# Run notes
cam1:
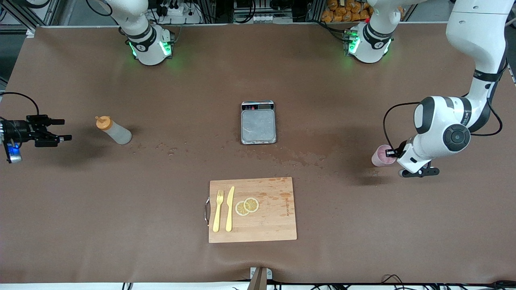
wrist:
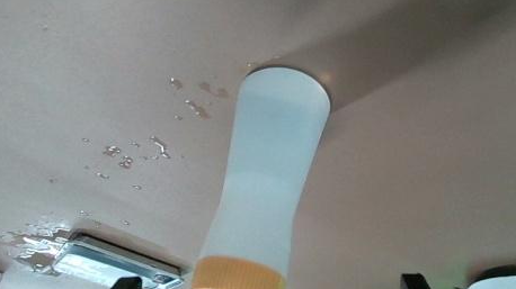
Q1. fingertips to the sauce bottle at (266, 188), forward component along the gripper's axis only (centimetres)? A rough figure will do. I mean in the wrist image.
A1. 10

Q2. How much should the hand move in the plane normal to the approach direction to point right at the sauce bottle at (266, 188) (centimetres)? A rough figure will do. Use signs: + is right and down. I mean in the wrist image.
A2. [-1, -1]

